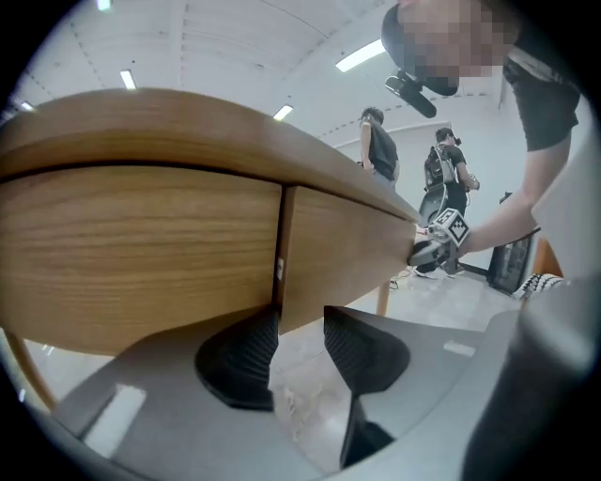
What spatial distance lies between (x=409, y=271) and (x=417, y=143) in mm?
2592

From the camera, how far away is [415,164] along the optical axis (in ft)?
6.83

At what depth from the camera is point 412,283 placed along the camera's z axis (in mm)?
1003

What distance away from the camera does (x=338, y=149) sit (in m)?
3.62

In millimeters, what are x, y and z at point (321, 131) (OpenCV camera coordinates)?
(630, -3080, 3479)

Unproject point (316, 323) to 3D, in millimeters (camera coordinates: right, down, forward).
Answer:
(71, 356, 533)

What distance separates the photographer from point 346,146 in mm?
3375

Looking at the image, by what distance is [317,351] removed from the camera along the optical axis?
39.7cm

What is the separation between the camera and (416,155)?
80.28 inches

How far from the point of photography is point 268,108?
2575 mm

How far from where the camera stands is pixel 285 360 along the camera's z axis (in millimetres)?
363

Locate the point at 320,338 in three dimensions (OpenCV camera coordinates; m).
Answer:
(0.078, 0.373, 0.456)

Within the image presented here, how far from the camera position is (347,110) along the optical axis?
245.7cm
